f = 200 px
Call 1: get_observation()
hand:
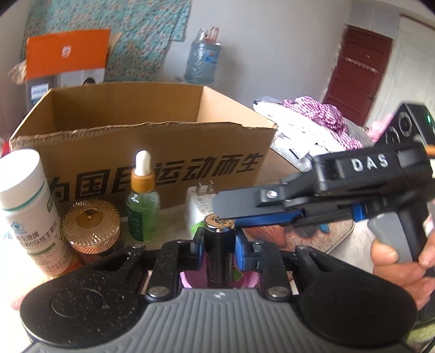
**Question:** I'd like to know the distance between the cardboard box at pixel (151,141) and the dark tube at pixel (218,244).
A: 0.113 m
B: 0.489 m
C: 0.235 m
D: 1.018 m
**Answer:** A

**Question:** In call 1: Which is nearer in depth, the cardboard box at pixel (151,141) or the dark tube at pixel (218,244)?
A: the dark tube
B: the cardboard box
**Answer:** A

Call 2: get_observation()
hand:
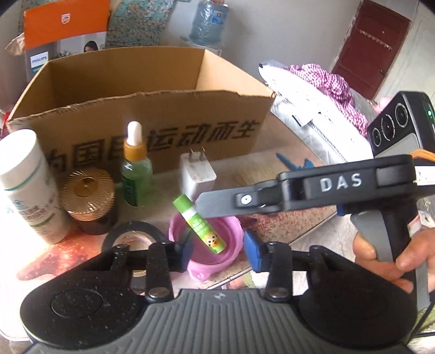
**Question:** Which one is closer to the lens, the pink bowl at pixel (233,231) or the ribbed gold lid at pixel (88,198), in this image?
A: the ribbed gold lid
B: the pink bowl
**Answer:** A

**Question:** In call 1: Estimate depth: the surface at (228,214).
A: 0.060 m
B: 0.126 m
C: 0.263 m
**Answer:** B

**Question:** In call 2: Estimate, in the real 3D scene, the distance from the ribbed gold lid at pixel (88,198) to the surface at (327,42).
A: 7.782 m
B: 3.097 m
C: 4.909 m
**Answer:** B

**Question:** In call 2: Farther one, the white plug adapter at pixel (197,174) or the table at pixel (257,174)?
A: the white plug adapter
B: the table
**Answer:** B

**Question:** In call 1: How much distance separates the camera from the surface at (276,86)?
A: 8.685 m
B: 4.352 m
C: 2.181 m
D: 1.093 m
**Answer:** C

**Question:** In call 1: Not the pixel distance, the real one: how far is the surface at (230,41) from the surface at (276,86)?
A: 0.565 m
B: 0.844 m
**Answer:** B

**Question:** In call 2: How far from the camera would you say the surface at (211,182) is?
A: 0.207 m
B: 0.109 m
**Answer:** A

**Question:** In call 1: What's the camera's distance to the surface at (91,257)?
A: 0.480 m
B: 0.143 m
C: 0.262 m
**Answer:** B

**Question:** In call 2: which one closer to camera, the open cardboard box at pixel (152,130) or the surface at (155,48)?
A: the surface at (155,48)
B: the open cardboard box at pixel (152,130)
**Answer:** B

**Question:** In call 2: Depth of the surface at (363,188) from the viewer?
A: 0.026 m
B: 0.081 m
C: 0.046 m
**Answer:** B

